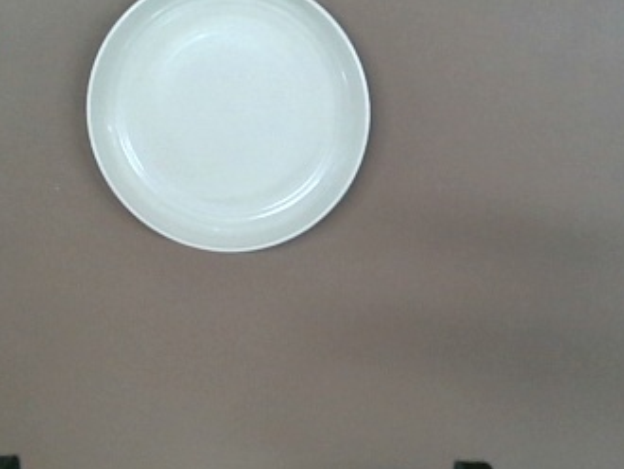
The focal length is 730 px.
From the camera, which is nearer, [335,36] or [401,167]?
[335,36]

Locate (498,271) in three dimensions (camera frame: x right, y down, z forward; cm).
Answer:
(14.6, 2.9, 58.2)

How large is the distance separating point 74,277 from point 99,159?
0.106m

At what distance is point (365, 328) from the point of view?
1.936ft

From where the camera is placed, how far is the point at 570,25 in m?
0.530

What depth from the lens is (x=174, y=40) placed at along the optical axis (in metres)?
0.510

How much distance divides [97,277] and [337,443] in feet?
0.792

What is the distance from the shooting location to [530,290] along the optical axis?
23.15 inches

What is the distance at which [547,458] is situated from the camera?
2.077 feet

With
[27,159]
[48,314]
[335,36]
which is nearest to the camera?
[335,36]

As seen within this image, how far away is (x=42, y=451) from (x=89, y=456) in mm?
39

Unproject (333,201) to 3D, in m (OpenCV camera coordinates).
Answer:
(0.016, -0.024, 0.538)

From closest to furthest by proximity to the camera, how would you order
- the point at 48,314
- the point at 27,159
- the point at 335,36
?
the point at 335,36, the point at 27,159, the point at 48,314

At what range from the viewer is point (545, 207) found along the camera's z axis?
569 millimetres

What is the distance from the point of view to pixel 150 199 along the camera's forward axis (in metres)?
0.538

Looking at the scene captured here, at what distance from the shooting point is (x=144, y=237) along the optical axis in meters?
0.560

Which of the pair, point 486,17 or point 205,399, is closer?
point 486,17

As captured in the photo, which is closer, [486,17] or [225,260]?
[486,17]

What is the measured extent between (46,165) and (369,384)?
308 millimetres

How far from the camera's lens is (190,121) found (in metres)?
0.530

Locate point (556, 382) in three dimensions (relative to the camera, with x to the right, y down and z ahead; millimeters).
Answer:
(202, 122, 612)

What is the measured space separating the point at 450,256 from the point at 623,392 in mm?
194

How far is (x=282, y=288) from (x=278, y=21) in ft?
0.667
